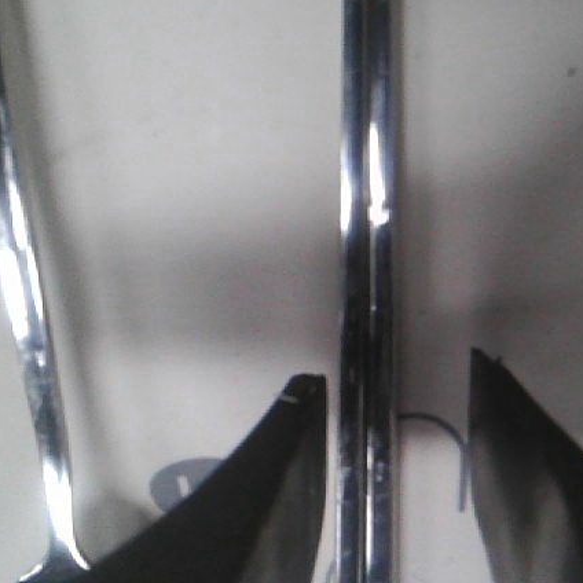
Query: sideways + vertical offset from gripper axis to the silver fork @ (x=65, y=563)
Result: Move the gripper 7.3 centimetres to the left and 4.7 centimetres down.
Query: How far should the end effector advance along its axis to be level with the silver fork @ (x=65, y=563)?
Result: 1.5 centimetres along the approach axis.
